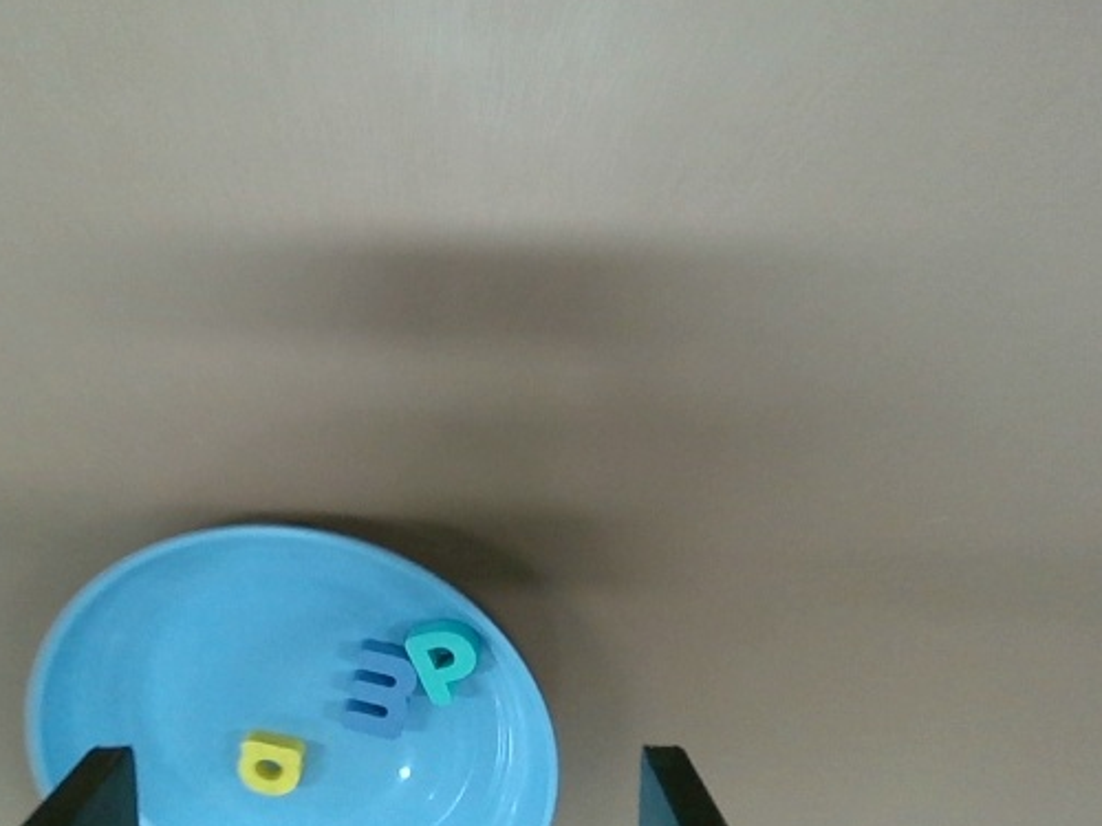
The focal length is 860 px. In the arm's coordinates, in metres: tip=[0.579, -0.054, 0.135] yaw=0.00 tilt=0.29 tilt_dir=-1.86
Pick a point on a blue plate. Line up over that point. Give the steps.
Blue plate: at (175, 650)
Spot straight below the gripper: (448, 472)
Offset right in the picture ≈ -0.104 m
Offset up in the picture ≈ -0.072 m
Picture right, in the arm's axes = (cos(yaw), sin(yaw)) = (cos(0.00), sin(0.00)) = (1.000, 0.000)
Picture up, in the arm's axes = (-sin(yaw), cos(yaw)) = (0.000, 1.000)
Move = offset right × picture right + offset up × picture up = -0.104 × (1.000, 0.000) + (-0.072) × (0.000, 1.000) = (-0.104, -0.072) m
Target = tip + move = (0.579, -0.054) + (-0.104, -0.072) = (0.475, -0.126) m
Length of the move = √((-0.104)² + (-0.072)²) = 0.126 m
Already lined up (within 0.02 m)? 0.126 ≥ 0.02, so no
